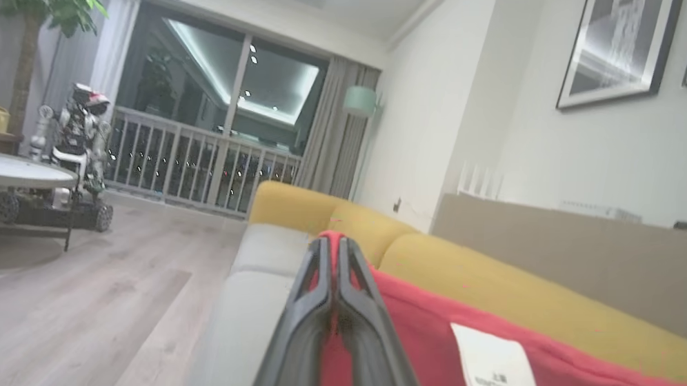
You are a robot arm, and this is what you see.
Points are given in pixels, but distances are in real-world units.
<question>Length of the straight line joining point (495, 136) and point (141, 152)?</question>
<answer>The distance is about 11.1 ft.</answer>
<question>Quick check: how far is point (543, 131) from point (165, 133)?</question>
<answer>My estimate is 11.2 ft.</answer>
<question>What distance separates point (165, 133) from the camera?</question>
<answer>Somewhere near 11.6 ft.</answer>
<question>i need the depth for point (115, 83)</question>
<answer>That's 10.8 ft.</answer>
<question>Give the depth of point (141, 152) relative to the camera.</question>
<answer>I'd estimate 11.5 ft.</answer>
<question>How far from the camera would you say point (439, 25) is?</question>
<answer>I'd say 8.2 ft.</answer>
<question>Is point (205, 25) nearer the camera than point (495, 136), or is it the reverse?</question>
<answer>That's point (495, 136).</answer>
